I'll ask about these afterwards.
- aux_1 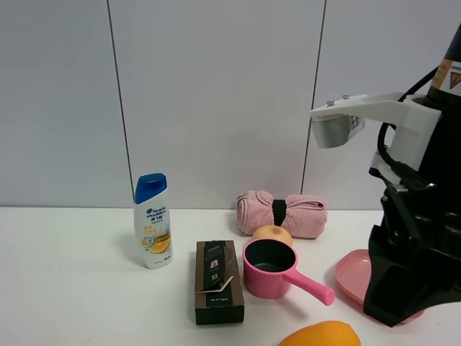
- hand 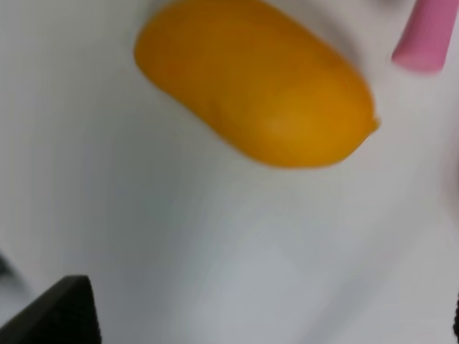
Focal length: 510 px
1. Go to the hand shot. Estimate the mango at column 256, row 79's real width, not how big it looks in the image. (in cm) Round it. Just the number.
7
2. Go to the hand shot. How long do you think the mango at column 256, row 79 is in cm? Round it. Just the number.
12
